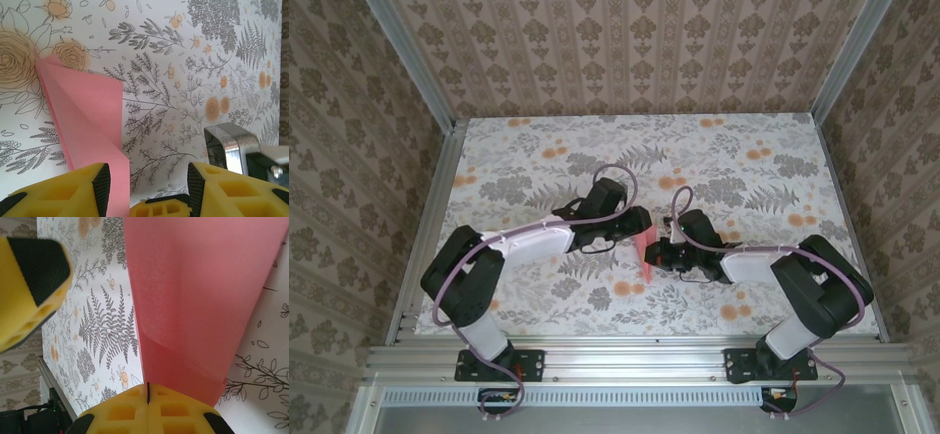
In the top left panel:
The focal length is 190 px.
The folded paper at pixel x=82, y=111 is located 8.8 cm from the end effector's fingertips.
